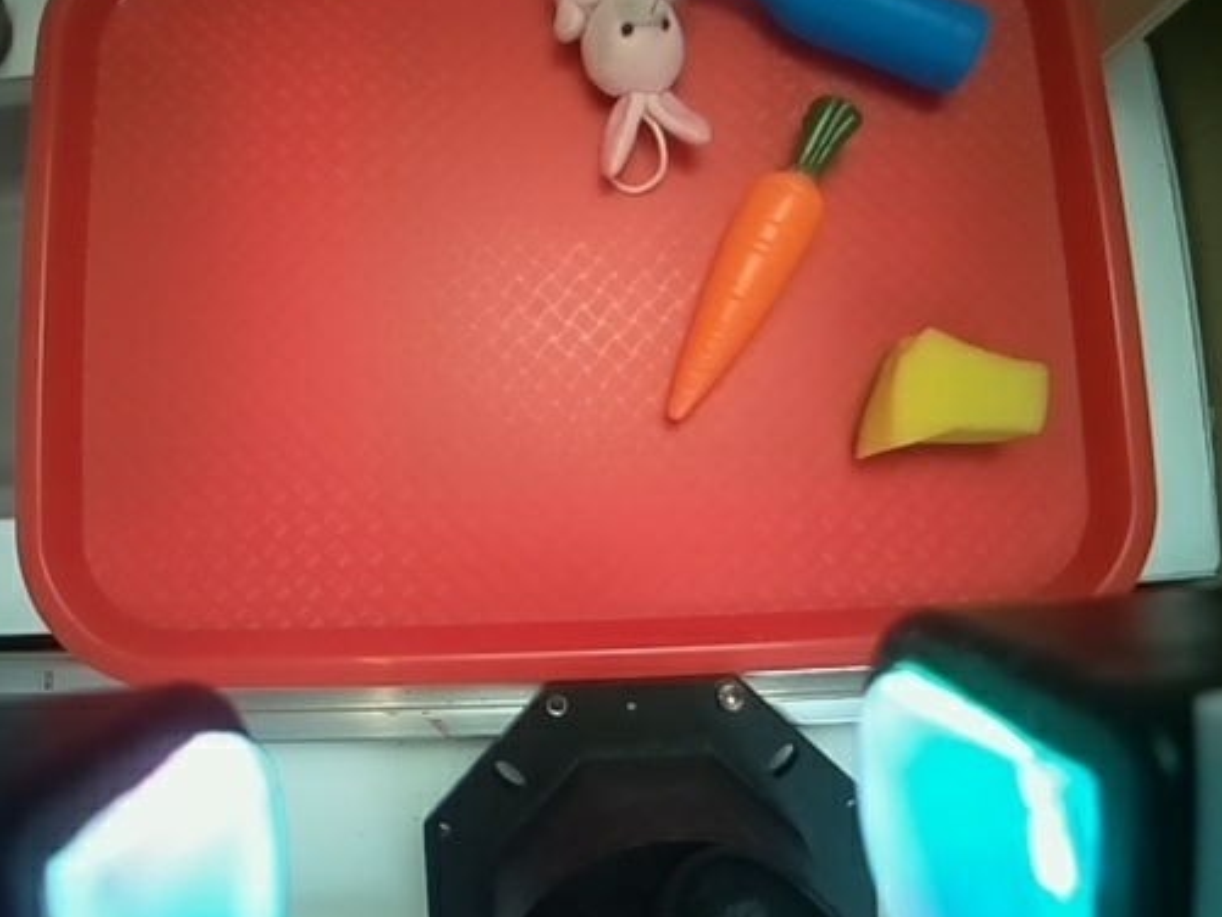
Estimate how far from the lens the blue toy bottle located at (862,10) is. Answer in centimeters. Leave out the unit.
26.8
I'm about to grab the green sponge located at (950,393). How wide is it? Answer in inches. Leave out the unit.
1.5
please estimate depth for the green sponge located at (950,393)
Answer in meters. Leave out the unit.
0.256
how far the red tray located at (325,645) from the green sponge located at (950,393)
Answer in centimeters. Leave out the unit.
22.3
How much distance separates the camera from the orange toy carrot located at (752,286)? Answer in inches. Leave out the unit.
10.5
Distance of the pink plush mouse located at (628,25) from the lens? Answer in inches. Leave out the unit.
10.3
